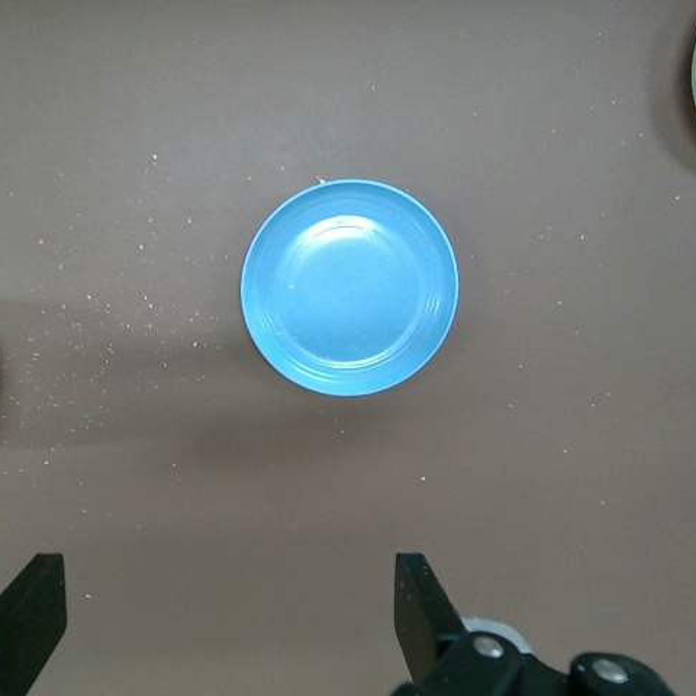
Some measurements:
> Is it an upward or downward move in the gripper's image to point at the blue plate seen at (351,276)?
Up.
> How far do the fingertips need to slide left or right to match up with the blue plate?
88 millimeters right.
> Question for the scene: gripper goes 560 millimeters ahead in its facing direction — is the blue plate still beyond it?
No.
